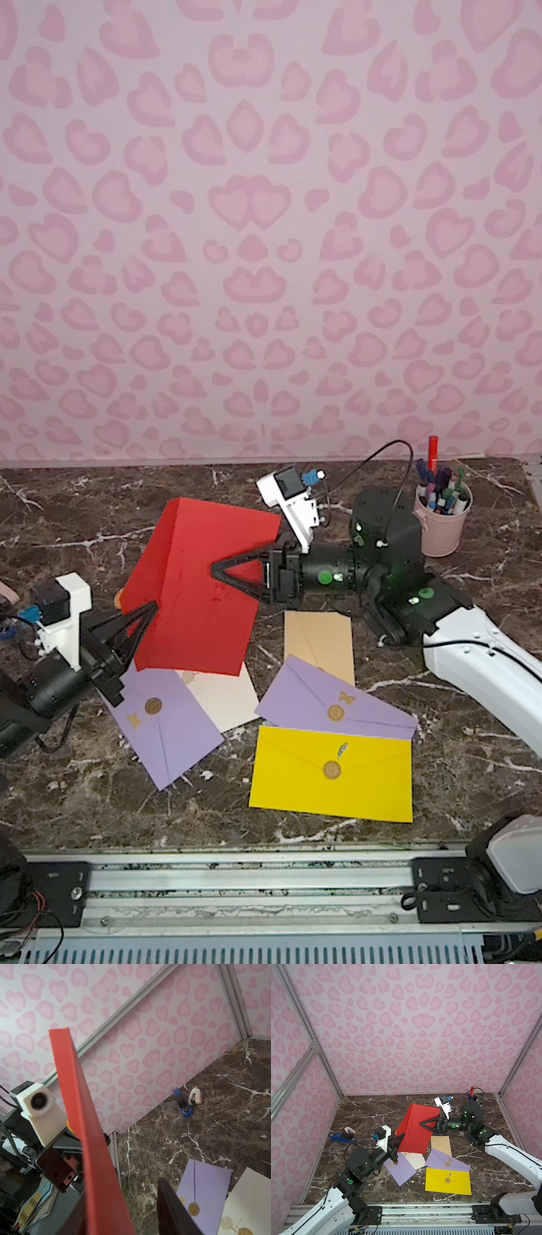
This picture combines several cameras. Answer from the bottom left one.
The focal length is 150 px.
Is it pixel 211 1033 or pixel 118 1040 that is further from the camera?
pixel 211 1033

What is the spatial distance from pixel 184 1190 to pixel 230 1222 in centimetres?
10.9

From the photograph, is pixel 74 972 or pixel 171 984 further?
pixel 171 984

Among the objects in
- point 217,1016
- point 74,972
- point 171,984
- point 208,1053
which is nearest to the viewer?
point 74,972

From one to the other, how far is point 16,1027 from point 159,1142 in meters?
0.666

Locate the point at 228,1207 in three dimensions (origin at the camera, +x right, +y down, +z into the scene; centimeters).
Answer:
(19.2, 20.8, 32.7)

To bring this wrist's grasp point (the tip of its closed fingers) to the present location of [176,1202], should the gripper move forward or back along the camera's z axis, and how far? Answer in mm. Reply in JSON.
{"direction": "back", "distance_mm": 22}

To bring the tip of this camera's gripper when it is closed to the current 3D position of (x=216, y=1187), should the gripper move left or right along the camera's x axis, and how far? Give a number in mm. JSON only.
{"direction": "right", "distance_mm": 192}

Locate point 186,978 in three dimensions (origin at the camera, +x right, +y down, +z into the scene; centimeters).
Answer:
(18.8, -42.3, 58.0)

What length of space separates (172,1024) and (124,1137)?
1.665 ft

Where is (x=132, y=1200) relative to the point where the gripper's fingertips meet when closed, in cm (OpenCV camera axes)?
(-0.7, 24.1, 37.3)

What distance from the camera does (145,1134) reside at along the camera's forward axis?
634 mm

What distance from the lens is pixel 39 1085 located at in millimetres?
177

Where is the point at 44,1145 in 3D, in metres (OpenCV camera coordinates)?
(-0.125, 0.058, 0.200)

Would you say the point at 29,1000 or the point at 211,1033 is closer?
the point at 29,1000

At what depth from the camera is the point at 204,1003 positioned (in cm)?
62.9

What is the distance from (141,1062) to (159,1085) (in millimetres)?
139

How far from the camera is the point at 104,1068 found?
663 mm

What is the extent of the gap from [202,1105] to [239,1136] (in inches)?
6.51

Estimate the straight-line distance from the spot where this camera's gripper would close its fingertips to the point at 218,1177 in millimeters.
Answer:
366

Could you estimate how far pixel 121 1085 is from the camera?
0.710 m

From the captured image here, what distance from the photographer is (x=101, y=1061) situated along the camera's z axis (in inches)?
25.55

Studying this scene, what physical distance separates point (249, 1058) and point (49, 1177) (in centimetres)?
68.2

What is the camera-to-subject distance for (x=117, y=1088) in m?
0.710

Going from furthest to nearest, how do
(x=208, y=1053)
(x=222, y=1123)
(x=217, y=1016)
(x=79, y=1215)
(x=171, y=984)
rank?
(x=208, y=1053) → (x=217, y=1016) → (x=171, y=984) → (x=222, y=1123) → (x=79, y=1215)

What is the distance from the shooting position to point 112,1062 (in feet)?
2.165

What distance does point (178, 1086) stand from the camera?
0.760 metres
